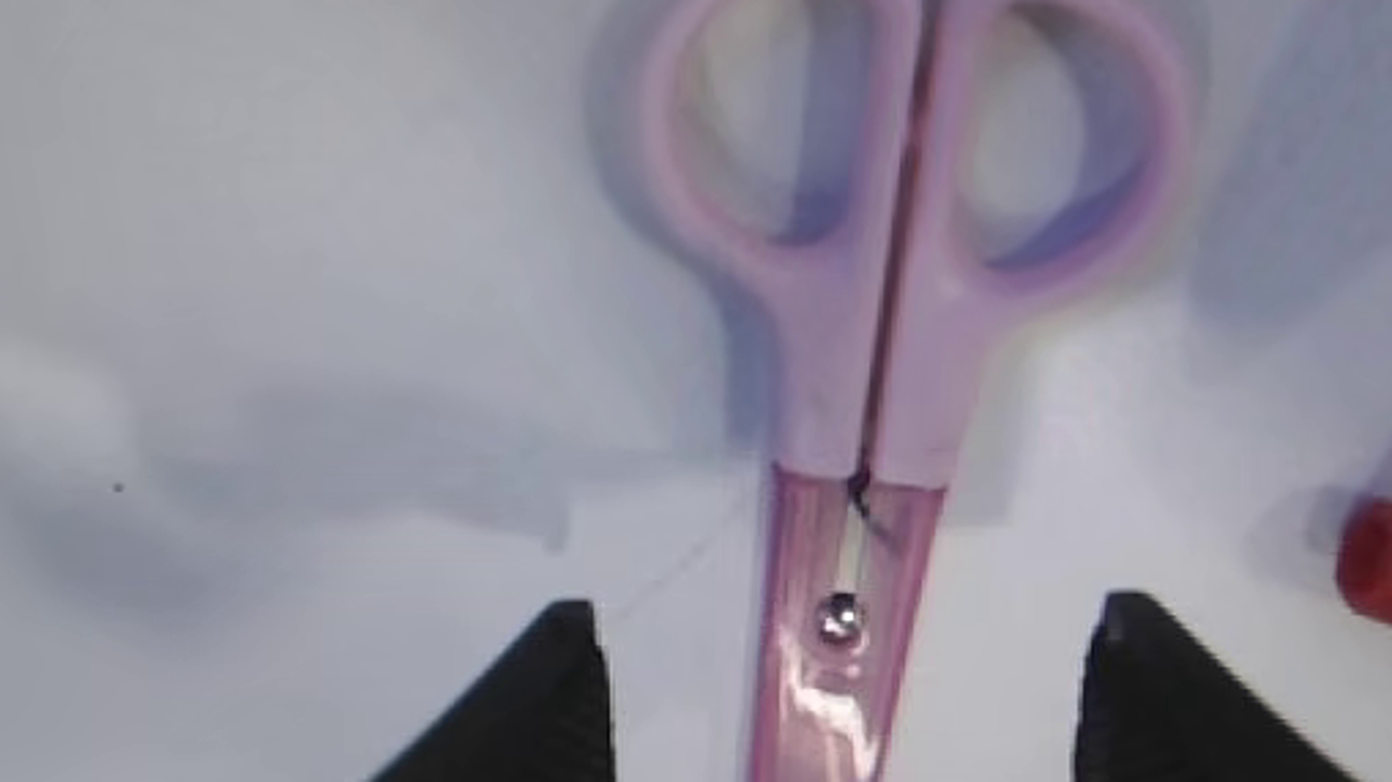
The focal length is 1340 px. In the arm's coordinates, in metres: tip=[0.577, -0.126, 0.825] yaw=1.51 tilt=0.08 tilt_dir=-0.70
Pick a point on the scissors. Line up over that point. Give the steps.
Scissors: at (887, 307)
Where the gripper would land: (846, 484)
Gap right in the picture ≈ 0.004 m
Gap up in the picture ≈ 0.020 m
Picture right, in the arm's axes = (cos(yaw), sin(yaw)) = (cos(1.51), sin(1.51)) = (0.061, 0.998)
Picture up, in the arm's axes = (-sin(yaw), cos(yaw)) = (-0.998, 0.061)
Move = gap right × picture right + gap up × picture up = 0.004 × (0.061, 0.998) + 0.020 × (-0.998, 0.061) = (-0.020, 0.005) m
New position = tip + move = (0.577, -0.126) + (-0.020, 0.005) = (0.557, -0.121) m
Length of the move = √((-0.020)² + 0.005²) = 0.021 m
Lined up already (within 0.02 m)? 0.021 ≥ 0.02, so no
